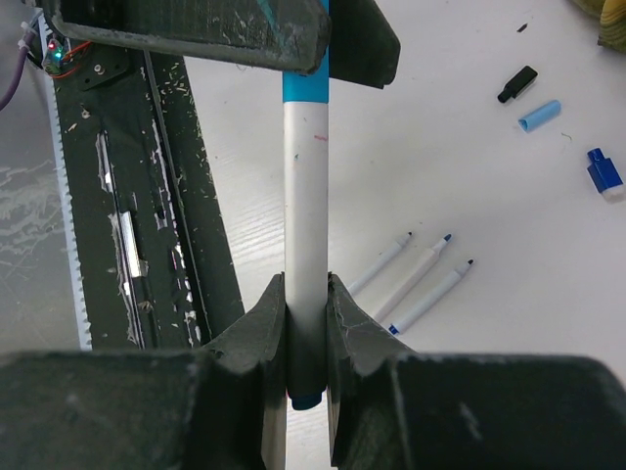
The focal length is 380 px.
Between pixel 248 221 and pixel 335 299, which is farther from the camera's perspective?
pixel 248 221

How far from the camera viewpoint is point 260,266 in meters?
0.348

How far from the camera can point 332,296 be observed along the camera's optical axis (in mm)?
117

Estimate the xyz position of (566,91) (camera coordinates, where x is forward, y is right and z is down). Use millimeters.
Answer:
(315, 212, -121)

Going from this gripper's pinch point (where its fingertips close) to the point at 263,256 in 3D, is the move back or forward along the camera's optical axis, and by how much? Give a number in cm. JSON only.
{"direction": "forward", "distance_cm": 20.0}

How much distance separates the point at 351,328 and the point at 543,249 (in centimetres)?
26.9

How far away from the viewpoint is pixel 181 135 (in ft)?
1.317

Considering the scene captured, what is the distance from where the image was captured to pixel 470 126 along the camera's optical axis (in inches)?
12.92

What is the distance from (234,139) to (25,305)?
278 mm

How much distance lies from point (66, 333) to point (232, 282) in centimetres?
18.0

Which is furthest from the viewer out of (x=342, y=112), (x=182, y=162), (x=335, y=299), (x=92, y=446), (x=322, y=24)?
(x=182, y=162)

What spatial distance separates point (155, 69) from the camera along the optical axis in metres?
0.428

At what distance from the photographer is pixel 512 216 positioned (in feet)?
1.007

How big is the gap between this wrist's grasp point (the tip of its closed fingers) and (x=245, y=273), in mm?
211

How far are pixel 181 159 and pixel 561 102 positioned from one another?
0.355 metres

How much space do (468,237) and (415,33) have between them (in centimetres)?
19.9

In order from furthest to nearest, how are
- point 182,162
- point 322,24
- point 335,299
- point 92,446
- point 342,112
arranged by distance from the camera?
point 182,162
point 342,112
point 335,299
point 322,24
point 92,446

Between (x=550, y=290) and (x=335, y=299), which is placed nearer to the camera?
(x=335, y=299)

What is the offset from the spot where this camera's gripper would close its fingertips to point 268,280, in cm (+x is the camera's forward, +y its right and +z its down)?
(19.4, -3.8, 2.3)

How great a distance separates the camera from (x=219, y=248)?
0.366 meters

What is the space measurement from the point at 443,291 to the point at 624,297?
128mm

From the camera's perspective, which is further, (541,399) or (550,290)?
(550,290)

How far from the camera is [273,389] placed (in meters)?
0.066

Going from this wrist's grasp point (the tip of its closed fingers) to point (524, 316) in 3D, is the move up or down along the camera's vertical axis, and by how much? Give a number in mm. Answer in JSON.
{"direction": "down", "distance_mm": 45}

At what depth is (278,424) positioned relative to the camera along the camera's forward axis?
78 mm

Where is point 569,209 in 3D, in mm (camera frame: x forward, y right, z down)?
(298, 203, -21)

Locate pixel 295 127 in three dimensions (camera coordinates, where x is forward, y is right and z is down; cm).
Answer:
(9.9, -0.4, -2.8)
